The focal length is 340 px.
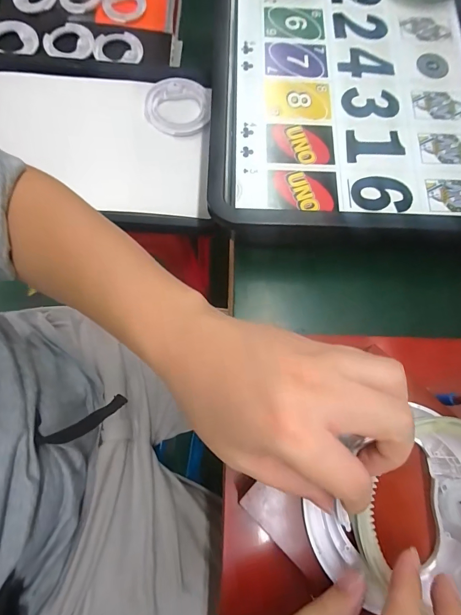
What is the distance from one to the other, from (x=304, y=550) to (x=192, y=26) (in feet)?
5.02

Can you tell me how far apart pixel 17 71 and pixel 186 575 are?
0.95 metres

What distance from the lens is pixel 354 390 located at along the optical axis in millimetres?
171

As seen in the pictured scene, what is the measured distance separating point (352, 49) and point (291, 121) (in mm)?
148

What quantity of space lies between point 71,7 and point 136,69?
0.68 meters

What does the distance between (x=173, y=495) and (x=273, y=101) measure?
1.794 ft

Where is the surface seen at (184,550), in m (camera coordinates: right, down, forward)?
(-0.057, 0.319, 0.444)

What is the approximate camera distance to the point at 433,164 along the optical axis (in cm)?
39.7

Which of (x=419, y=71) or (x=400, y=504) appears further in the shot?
(x=419, y=71)

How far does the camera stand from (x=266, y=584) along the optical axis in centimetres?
24.0

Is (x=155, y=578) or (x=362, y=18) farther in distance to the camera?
(x=362, y=18)

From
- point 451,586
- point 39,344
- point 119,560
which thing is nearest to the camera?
point 451,586

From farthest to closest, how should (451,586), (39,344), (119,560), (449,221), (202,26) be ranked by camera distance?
(202,26), (39,344), (119,560), (449,221), (451,586)

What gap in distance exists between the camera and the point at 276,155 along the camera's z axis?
404 mm

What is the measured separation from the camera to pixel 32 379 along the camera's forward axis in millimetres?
370

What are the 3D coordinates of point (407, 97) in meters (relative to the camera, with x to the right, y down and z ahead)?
(0.227, -0.265, 0.424)

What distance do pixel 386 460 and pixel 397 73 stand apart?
489 mm

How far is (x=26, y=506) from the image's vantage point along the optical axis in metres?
0.32

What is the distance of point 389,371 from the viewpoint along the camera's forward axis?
173 mm

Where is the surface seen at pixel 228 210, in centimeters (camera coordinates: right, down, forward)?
(0.0, -8.6, 30.9)

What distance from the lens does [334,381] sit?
175 millimetres

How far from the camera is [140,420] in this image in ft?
1.56

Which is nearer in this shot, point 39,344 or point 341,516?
point 341,516
